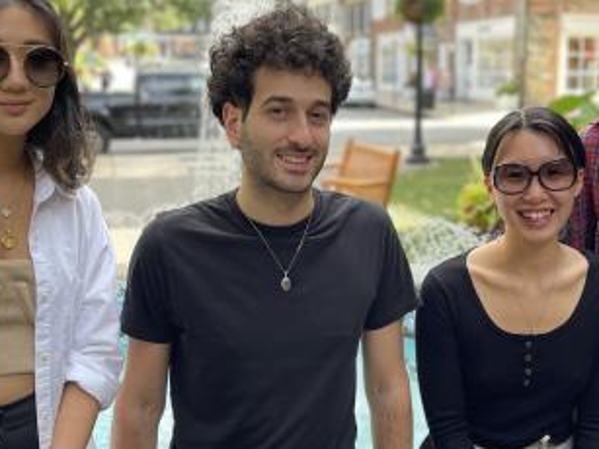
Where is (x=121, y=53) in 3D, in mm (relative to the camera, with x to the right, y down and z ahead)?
(-12499, -12056, 70666)

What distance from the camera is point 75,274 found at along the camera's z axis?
2.08 metres

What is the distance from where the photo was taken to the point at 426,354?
2338 millimetres

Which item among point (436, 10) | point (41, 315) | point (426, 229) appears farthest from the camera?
point (436, 10)

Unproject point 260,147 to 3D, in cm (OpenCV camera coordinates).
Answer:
(-8, -17, 217)

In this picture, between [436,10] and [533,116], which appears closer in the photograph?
[533,116]

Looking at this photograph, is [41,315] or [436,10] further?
[436,10]

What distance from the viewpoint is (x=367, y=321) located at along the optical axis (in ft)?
7.51

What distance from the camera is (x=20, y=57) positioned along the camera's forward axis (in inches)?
78.8

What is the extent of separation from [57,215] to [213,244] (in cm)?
33

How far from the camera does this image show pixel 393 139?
23.4 meters

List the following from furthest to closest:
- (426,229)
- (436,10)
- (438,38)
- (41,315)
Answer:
(438,38) → (436,10) → (426,229) → (41,315)

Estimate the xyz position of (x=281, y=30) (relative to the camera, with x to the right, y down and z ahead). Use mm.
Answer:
(-37, -423, 2161)

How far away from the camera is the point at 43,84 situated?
204 centimetres

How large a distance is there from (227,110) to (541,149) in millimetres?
736

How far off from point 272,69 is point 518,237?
716 millimetres

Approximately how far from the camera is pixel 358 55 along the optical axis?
192 feet

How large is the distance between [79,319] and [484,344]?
925mm

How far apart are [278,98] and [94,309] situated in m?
0.60

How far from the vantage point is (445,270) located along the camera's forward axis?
2.38 metres

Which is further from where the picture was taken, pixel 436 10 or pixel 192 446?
pixel 436 10

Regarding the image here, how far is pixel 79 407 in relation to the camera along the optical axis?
6.84 ft

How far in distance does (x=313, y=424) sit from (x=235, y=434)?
0.17 metres
